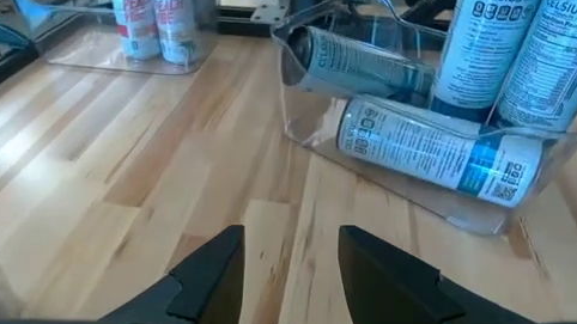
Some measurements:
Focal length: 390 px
closer to camera: the spot at pixel 222,248 or the spot at pixel 265,238?

spot at pixel 222,248

Estimate the camera's range to the spot at pixel 206,321. (in cm) A rough figure will do. Just the number.

6

distance from camera to the spot at pixel 188,231 (cm)? A rough figure will do. Just the number.

30

How far is the spot at pixel 298,207 from me, looking through this camera (cm)? A rough figure will do. Just the number.

33

If you stretched a string from the spot at pixel 298,207 straight to the spot at pixel 222,248, how long would it be (cm)? A rough figure will do. Just the number.

24

How far is the spot at pixel 187,199 from where the picture was taken (cm)? A rough figure will do. Just the number.

33

Depth to the spot at pixel 550,279, please. (in cm) A rough figure will do. Just the number.

28

